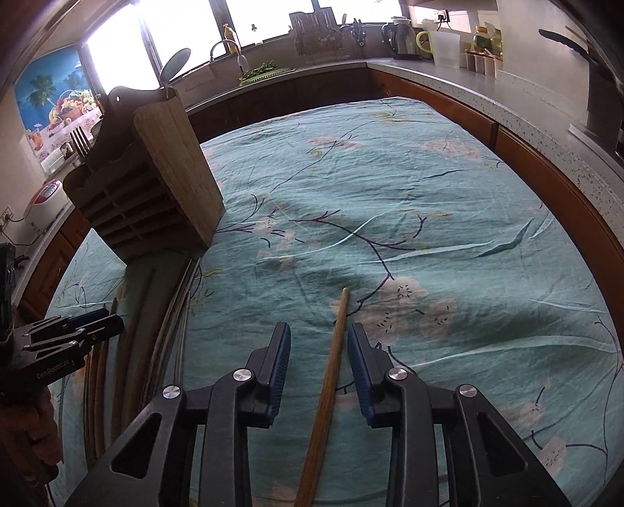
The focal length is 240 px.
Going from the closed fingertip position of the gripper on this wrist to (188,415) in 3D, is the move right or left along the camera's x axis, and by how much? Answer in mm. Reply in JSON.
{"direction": "left", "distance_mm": 44}

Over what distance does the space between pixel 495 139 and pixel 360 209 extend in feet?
0.98

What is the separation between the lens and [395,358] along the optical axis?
113 millimetres

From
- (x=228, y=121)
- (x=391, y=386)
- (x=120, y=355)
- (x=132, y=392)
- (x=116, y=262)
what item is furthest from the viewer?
(x=228, y=121)

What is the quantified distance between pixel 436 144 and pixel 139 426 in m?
0.34

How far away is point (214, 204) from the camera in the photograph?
0.22 m

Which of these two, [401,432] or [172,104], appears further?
[172,104]

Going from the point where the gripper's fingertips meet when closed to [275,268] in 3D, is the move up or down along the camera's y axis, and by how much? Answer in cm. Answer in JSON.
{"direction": "up", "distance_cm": 3.6}

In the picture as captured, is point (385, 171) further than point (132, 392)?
Yes

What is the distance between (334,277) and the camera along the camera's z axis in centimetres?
15.3

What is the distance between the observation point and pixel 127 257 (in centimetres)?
22.1

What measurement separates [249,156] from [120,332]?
0.29 meters

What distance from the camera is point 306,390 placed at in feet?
0.37

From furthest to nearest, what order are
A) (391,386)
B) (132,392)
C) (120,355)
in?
1. (120,355)
2. (132,392)
3. (391,386)

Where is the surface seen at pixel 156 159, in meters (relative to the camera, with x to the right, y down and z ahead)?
(-0.118, -0.080, 0.136)

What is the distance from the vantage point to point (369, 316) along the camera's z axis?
0.13m

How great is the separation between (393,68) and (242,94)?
741 millimetres

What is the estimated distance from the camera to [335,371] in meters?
0.12

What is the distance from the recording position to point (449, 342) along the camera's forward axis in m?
0.11

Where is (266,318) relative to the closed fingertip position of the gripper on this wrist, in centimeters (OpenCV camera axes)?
(-3.2, -0.5, 1.7)

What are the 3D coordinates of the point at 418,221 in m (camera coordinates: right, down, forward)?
(0.077, -0.035, 0.167)

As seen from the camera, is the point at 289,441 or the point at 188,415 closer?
the point at 188,415

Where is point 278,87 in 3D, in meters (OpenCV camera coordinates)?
(-0.183, -0.860, 0.900)

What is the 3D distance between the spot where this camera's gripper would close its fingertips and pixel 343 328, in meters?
0.01

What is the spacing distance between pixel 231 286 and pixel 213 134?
1.25m

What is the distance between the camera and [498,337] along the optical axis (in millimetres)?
102

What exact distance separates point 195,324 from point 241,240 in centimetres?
8.1
